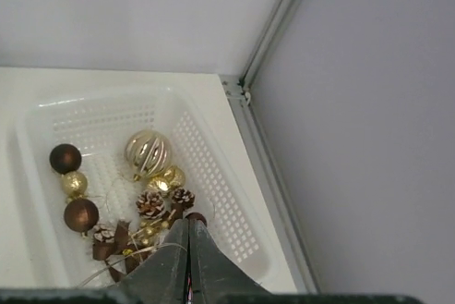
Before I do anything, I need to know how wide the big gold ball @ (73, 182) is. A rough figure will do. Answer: About 4 centimeters across.
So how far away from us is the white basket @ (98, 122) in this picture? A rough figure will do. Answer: About 57 centimeters from the camera.
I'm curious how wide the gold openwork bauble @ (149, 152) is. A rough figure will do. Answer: Close to 7 centimeters.
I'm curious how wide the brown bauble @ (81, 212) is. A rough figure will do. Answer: I'd say 5 centimeters.
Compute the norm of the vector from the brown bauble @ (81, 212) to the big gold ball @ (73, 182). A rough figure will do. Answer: It comes to 6 centimeters.
